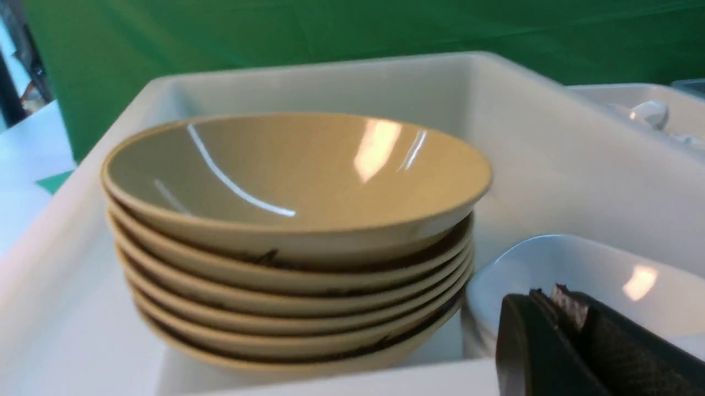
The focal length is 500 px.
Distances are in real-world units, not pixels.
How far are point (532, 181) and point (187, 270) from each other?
1.237 ft

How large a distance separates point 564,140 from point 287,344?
332 millimetres

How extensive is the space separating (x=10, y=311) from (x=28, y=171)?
58.7 centimetres

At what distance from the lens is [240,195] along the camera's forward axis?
1.255 feet

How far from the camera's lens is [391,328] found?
0.24 m

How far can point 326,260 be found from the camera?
0.22 metres

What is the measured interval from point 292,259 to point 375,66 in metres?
0.42

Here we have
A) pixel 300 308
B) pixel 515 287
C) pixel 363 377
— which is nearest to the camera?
pixel 363 377

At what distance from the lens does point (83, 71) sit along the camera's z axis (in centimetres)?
61.8

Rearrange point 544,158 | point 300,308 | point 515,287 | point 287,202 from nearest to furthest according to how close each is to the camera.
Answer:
point 300,308 → point 515,287 → point 287,202 → point 544,158

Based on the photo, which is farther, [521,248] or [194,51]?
[194,51]

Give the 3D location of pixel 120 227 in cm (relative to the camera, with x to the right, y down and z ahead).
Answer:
(-12.4, 1.3, 26.5)

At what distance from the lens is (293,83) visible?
0.59 metres

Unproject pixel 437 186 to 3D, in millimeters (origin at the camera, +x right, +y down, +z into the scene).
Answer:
(59, -13, 359)

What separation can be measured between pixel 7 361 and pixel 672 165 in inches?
15.35

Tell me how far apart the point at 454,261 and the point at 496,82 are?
354mm

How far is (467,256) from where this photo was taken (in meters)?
0.29

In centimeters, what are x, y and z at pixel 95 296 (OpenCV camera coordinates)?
(-14.6, 5.2, 28.0)

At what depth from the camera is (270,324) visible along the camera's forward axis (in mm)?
224

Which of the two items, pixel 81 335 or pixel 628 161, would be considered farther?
pixel 628 161

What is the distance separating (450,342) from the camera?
36.5cm

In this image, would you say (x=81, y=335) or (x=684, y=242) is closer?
(x=81, y=335)

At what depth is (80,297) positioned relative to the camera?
267 millimetres
